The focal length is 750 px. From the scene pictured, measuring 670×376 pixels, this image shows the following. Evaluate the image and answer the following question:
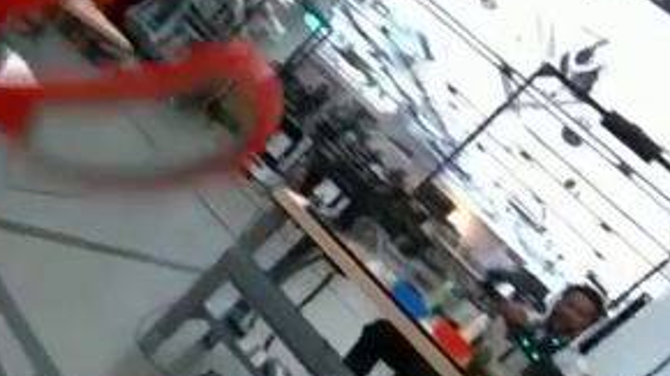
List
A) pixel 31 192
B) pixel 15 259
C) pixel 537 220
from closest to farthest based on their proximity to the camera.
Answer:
pixel 15 259
pixel 31 192
pixel 537 220

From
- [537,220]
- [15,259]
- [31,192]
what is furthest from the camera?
[537,220]

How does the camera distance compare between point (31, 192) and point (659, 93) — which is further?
point (659, 93)

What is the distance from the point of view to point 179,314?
285.6 centimetres

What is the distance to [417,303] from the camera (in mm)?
2704

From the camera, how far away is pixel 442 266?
305.4cm

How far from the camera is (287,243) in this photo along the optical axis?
2.962 metres

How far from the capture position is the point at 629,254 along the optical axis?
3.724m

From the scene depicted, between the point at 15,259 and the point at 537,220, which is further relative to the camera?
the point at 537,220

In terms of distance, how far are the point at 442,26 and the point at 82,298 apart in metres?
2.786

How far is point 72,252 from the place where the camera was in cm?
296.3

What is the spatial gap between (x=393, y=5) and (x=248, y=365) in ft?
8.604

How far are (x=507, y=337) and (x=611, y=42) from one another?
2.114 m

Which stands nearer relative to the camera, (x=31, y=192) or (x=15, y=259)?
(x=15, y=259)

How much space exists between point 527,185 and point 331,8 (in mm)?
1750

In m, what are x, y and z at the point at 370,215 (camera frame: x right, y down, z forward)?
(0.134, 0.122, 3.200)

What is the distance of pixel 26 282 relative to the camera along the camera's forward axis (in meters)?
2.466

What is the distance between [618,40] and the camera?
424.8 centimetres

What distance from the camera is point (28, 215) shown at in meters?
2.918

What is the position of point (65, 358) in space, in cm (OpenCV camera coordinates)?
(-87.3, 55.2, 227.7)

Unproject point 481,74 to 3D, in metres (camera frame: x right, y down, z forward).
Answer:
(0.783, -0.614, 4.480)

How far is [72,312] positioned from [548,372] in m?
1.718

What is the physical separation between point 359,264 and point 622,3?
2439 millimetres
